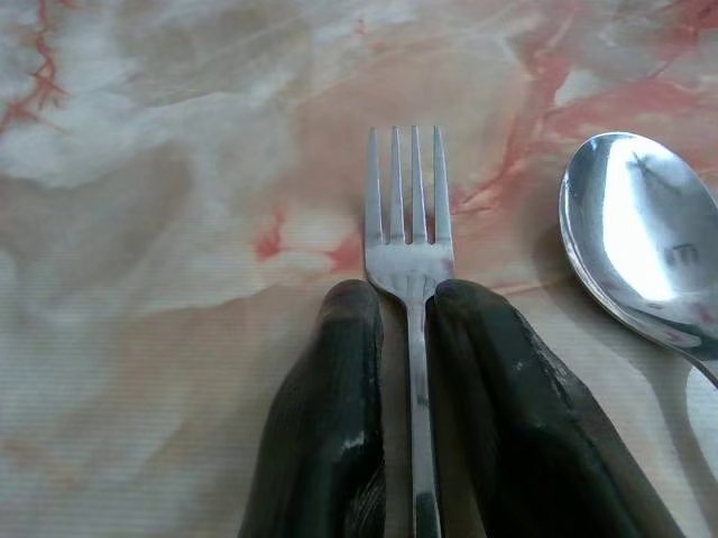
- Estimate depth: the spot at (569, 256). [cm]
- 10.7 cm
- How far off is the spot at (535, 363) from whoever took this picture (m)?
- 0.070 m
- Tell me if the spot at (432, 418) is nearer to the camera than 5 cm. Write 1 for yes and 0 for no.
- 0
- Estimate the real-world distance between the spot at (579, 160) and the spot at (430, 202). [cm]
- 4.0 cm
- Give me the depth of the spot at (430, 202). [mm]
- 131 mm
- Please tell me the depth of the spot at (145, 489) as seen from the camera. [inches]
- 3.5 in
